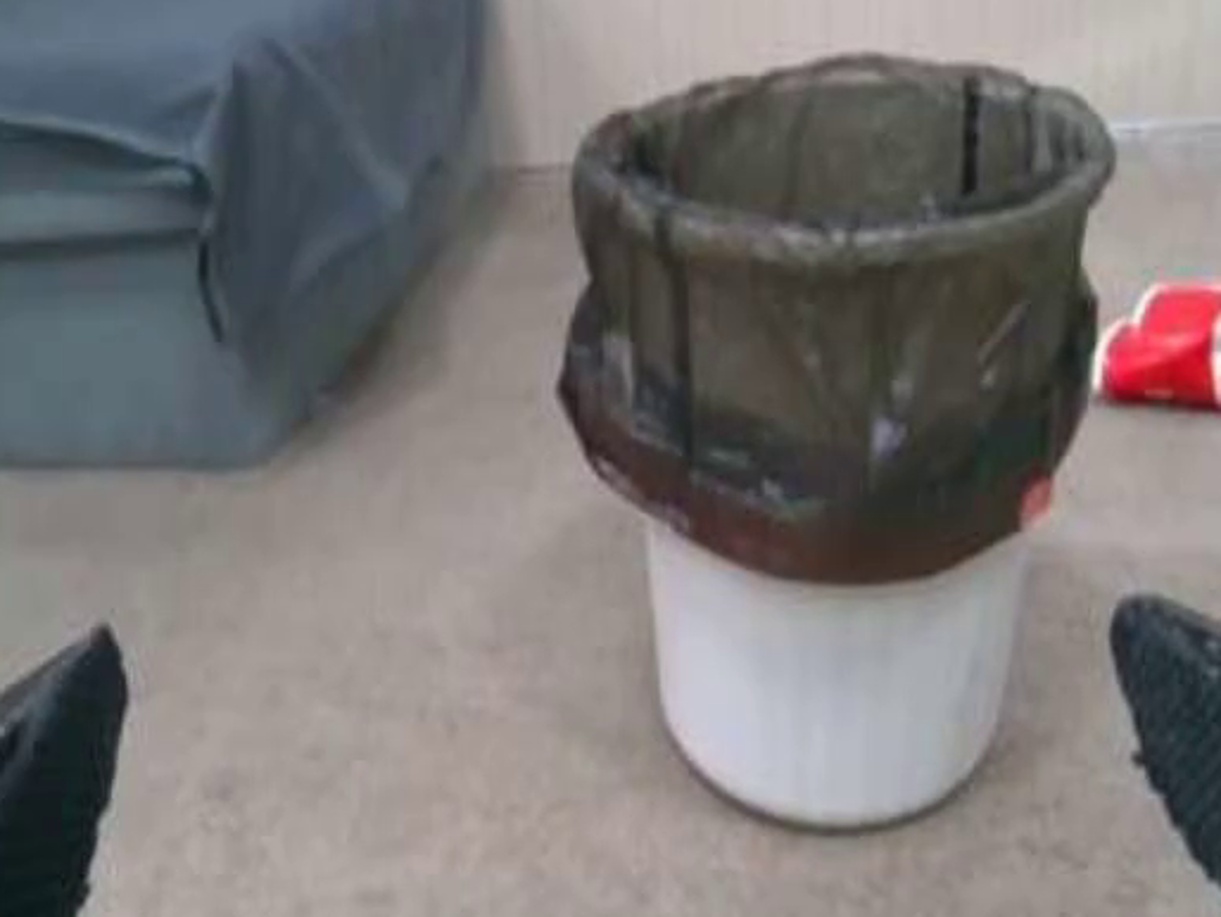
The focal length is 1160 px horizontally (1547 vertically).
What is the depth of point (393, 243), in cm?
131.0
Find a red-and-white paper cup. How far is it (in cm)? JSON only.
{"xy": [1203, 343], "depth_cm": 91.6}
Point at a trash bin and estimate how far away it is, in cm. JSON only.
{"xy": [830, 343], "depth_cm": 52.4}
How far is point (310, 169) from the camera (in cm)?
100.7
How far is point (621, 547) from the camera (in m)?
0.903
